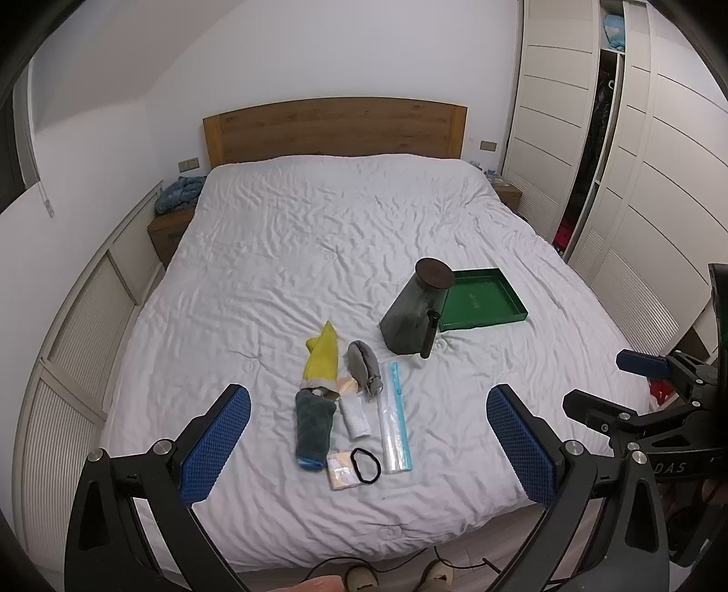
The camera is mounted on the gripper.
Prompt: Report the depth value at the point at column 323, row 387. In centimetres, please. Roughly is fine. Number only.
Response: 61

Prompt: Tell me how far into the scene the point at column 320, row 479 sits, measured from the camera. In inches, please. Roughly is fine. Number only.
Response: 18

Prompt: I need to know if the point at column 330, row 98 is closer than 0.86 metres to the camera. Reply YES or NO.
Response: NO

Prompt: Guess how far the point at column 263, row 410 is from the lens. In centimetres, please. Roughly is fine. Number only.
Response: 56

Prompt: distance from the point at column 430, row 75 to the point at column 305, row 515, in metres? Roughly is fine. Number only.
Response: 2.48

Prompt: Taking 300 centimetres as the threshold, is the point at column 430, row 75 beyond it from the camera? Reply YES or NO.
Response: NO

